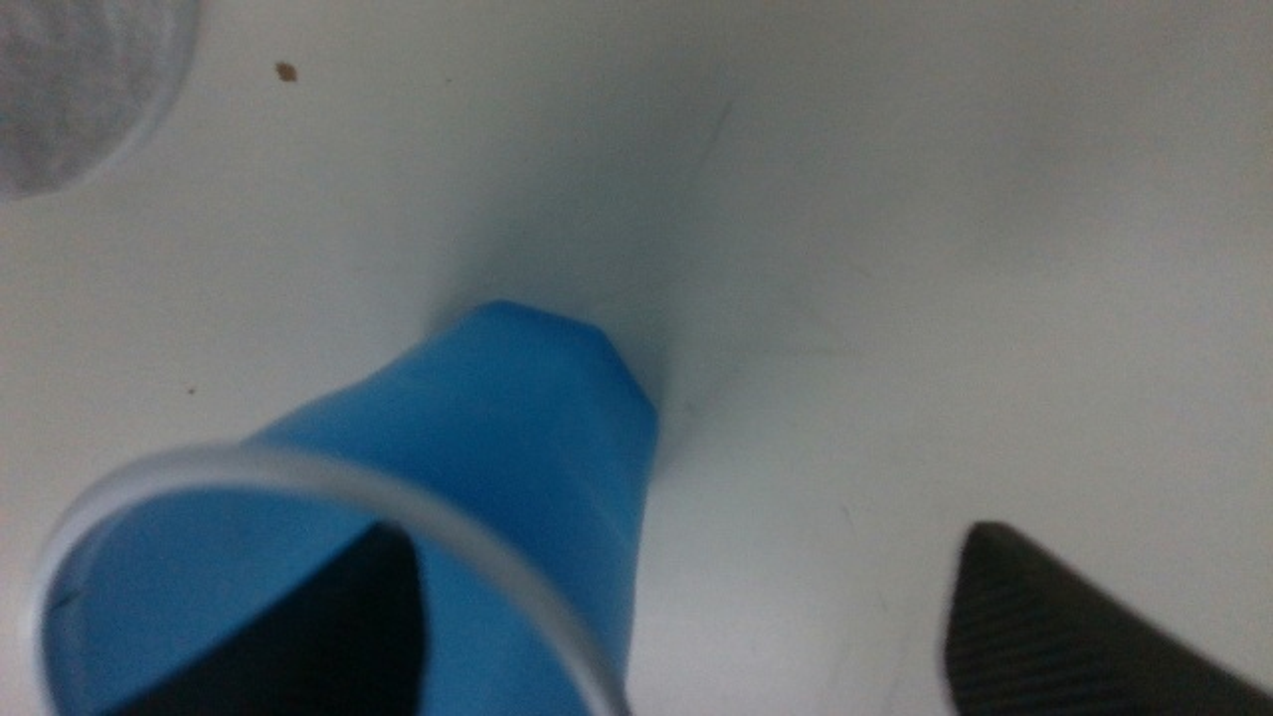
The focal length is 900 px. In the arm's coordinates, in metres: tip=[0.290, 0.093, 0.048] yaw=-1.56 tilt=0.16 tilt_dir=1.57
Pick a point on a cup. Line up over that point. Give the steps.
Cup: at (478, 518)
Where the gripper would land: (707, 465)
Offset right in the image ≈ -0.027 m
Offset up in the image ≈ 0.011 m, after correcting for the viewing angle (in raw pixels, the point is below the landing spot)
Image right, in the arm's axes = (cos(yaw), sin(yaw)) = (cos(-1.56), sin(-1.56)) = (0.011, -1.000)
Image up, in the arm's axes = (-sin(yaw), cos(yaw)) = (1.000, 0.011)
Move = offset right × image right + offset up × image up = -0.027 × (0.011, -1.000) + 0.011 × (1.000, 0.011) = (0.011, 0.027) m
Target = tip + move = (0.290, 0.093) + (0.011, 0.027) = (0.301, 0.120) m
Distance to move = √(0.011² + 0.027²) = 0.029 m
Lined up to begin with (within 0.02 m)? 0.029 ≥ 0.02, so no
